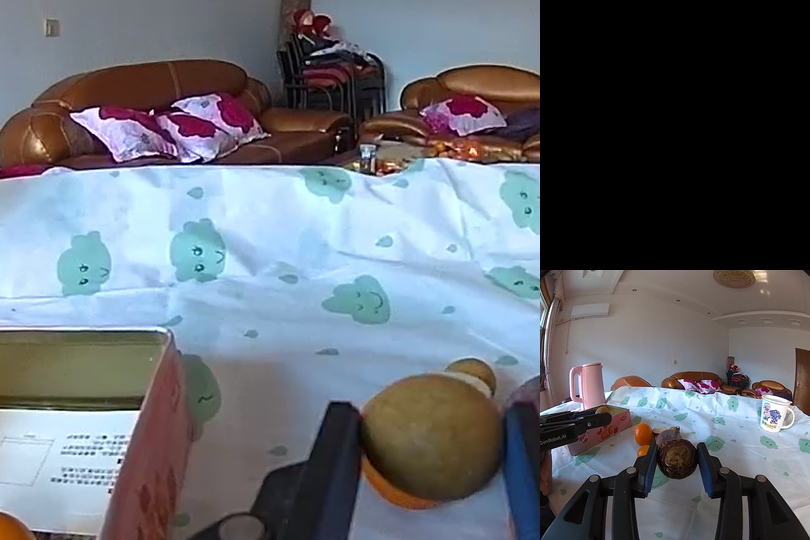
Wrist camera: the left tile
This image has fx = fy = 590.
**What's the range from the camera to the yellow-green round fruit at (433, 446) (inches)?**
4.0 inches

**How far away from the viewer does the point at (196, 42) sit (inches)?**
146.2 inches

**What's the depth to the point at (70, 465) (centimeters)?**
24.0 centimeters

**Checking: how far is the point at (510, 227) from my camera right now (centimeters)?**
46.4 centimeters

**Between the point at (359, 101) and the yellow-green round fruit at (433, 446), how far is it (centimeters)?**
426.0 centimeters

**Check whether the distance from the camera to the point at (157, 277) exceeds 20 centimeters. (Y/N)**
Y

